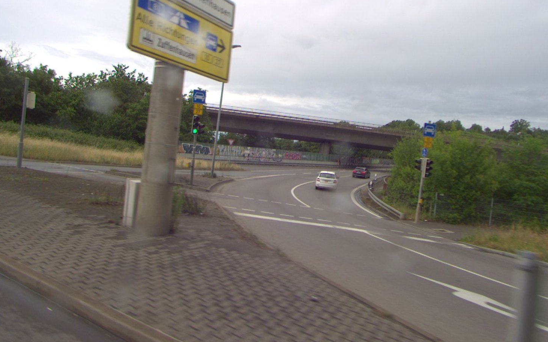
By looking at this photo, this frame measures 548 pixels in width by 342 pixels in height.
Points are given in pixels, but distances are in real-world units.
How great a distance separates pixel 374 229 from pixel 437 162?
717 cm

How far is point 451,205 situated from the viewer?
60.0ft

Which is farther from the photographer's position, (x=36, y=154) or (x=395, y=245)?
(x=36, y=154)

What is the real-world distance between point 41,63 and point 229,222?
48128 mm

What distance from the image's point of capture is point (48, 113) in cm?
4205

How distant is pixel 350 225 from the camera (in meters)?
13.2

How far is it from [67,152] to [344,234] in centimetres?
1957

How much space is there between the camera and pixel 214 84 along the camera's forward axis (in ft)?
57.6

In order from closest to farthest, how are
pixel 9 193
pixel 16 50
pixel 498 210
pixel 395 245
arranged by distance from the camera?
pixel 9 193
pixel 395 245
pixel 498 210
pixel 16 50

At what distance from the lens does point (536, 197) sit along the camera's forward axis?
16.9 metres

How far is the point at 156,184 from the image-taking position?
6.37m

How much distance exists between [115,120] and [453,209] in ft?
122

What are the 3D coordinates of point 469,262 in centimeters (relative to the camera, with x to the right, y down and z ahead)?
(493, 220, 935)

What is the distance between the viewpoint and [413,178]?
22339 millimetres

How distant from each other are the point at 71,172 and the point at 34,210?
10.6 meters

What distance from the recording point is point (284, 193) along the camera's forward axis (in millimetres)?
22353

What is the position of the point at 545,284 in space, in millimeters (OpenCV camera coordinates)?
(5847, 2351, 7994)

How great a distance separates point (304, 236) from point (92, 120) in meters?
43.9

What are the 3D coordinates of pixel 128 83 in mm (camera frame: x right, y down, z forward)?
(-19104, -11022, 48714)

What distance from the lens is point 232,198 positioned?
1602 centimetres

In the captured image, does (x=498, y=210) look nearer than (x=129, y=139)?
Yes

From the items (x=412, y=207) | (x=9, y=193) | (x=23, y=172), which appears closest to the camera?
(x=9, y=193)
